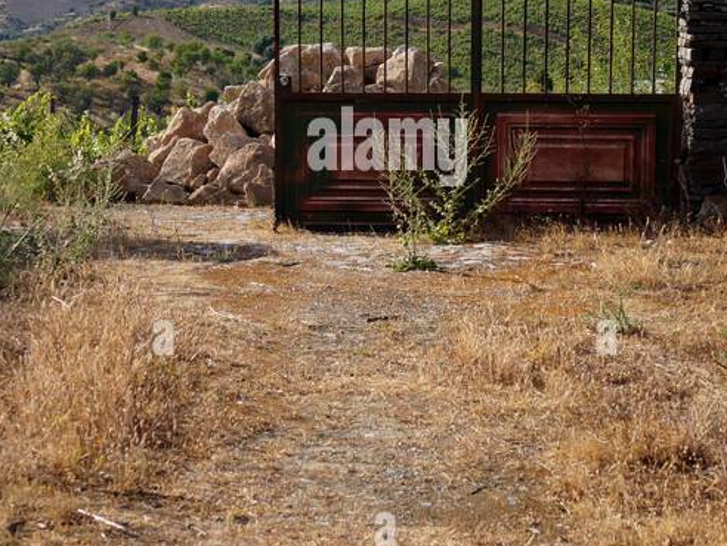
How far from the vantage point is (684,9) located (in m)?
10.0

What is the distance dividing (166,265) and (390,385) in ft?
10.0

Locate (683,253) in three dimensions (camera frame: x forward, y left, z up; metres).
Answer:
(9.05, -2.09, 0.13)

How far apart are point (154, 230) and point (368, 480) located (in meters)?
5.63

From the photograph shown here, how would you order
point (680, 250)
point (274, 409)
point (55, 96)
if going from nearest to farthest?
point (274, 409)
point (680, 250)
point (55, 96)

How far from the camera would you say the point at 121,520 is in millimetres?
4729

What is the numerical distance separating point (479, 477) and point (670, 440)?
741 mm

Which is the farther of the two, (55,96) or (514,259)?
(55,96)

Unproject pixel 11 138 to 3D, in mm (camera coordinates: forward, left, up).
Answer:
(11860, 3002, 1149)

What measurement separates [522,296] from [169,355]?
2.48 metres

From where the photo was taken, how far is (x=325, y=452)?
5.47 metres

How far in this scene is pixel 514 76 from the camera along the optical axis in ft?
84.0

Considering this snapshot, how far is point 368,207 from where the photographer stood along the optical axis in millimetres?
10388

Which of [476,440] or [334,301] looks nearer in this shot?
[476,440]

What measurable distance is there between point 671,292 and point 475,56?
2.79 meters

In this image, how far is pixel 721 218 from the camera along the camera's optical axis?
991 centimetres

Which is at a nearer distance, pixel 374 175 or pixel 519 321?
pixel 519 321

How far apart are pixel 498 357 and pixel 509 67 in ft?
69.3

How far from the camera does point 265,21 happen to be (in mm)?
45883

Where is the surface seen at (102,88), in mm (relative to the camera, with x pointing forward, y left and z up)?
(31850, 5981, 4246)

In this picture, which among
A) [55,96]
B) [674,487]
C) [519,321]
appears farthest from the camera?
[55,96]

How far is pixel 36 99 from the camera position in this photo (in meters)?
13.4

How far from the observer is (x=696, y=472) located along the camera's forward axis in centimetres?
515
